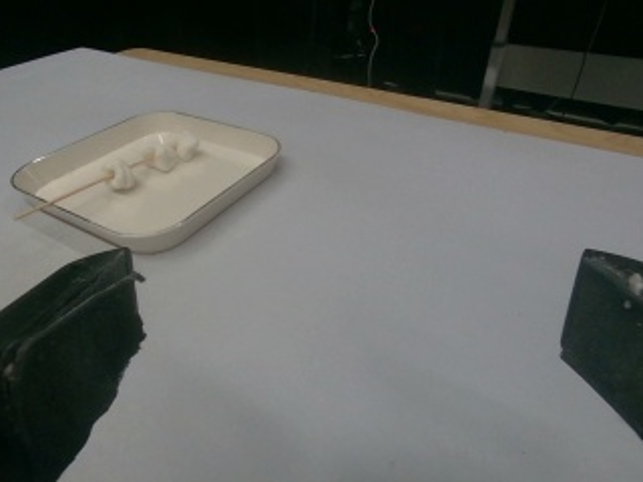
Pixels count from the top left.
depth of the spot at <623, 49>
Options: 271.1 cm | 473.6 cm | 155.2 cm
155.2 cm
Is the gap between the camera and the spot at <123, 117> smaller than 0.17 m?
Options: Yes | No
No
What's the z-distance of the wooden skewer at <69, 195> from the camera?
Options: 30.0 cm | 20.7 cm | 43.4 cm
30.0 cm
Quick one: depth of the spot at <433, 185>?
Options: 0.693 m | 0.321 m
0.321 m
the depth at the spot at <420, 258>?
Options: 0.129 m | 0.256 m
0.256 m
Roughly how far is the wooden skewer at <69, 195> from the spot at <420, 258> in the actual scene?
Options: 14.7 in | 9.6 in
9.6 in
